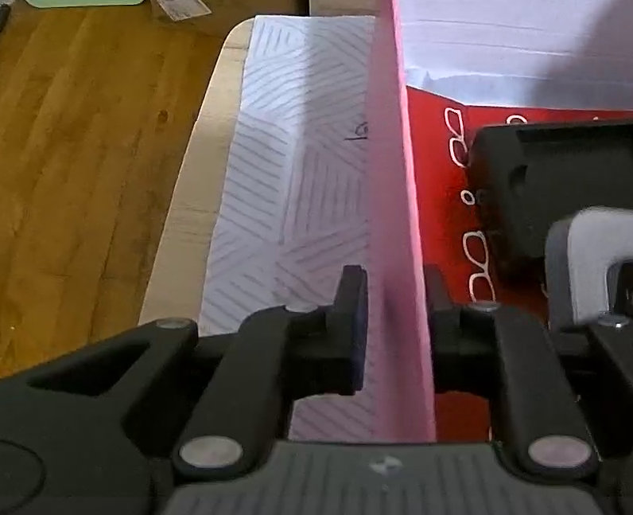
[request] Find the depth of the spot at column 568, row 297. Report lengths in cm. Number only.
[reply] 15.7
[request] Depth to the spot at column 181, row 79, please. Report lengths in cm. Number only.
[reply] 123.7
[request] Which would the camera see as farther away: the spot at column 238, row 142 or the spot at column 120, row 106?
[reply] spot at column 120, row 106
[request] What distance is the spot at column 590, row 197 from the camera at in cm? Number only.
[reply] 22.1
[request] Give the depth of the spot at column 250, row 338 relative to the camera. Report lengths in cm. Number only.
[reply] 9.3
[request] How far from the camera would you say the spot at column 411, row 298 is in cm? Number only.
[reply] 11.7
[request] What's the length of the vector from the spot at column 250, row 338 to the spot at column 181, row 79 in cm? Number only.
[reply] 124.3
